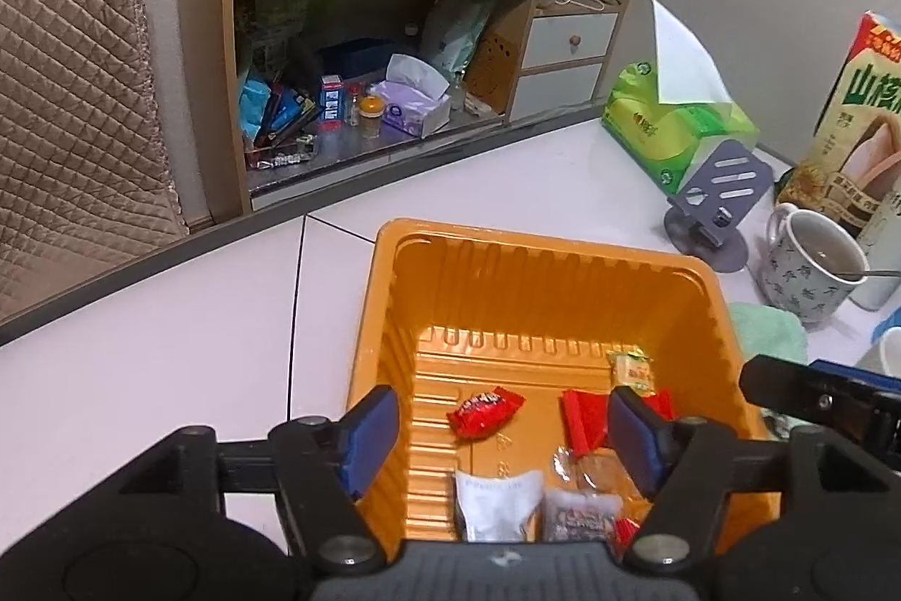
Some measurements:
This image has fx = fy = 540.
Operator: Suppose the white packet near (x=496, y=502) is to be moved into the yellow-green candy near (x=632, y=370)'s column of the photo. Is the needed shift toward the left?
Robot: No.
Operator: Trimming the picture strip by strip from its top, does the small red candy near (x=485, y=411) survive longer than the white packet near (x=496, y=502)?
Robot: No.
Operator: After applying np.flipud to the image, which would appear higher, the white packet near (x=496, y=502) or the yellow-green candy near (x=632, y=370)?
Robot: The white packet.
Operator: Poking the white packet near (x=496, y=502) so it drifts away from the yellow-green candy near (x=632, y=370): right or left side, as the camera sees it?
Robot: Right.
